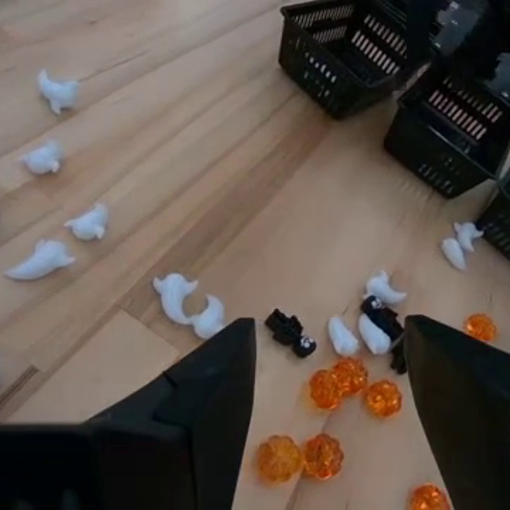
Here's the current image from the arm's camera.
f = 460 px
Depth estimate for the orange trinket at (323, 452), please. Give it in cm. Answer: 25.4 cm
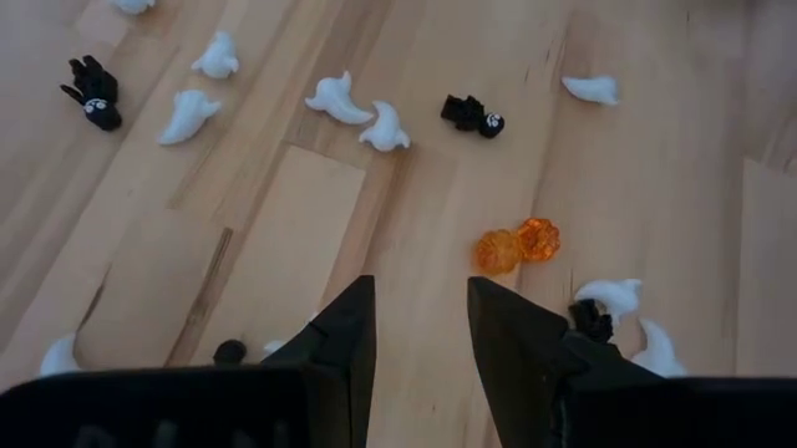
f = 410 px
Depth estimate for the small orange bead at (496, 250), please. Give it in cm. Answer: 20.3 cm
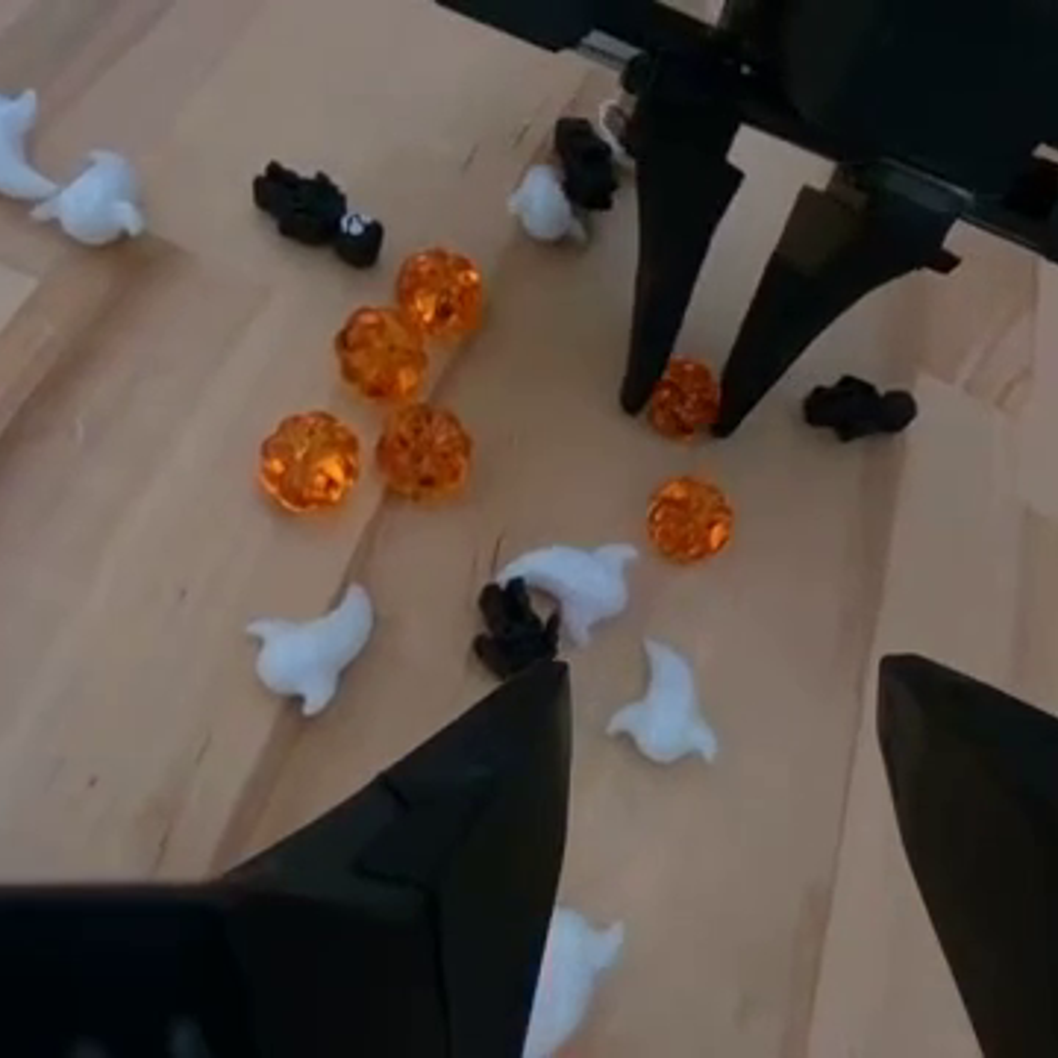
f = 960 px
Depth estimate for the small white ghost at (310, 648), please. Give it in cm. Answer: 20.5 cm
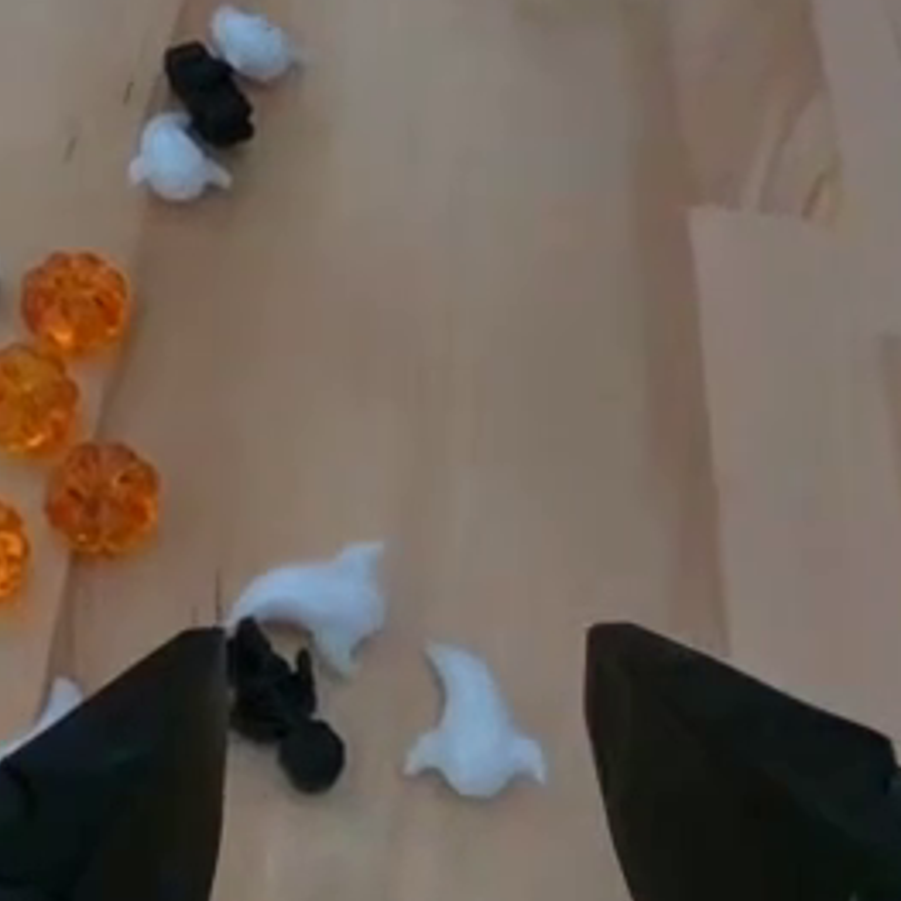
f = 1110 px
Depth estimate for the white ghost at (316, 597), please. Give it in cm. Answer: 21.9 cm
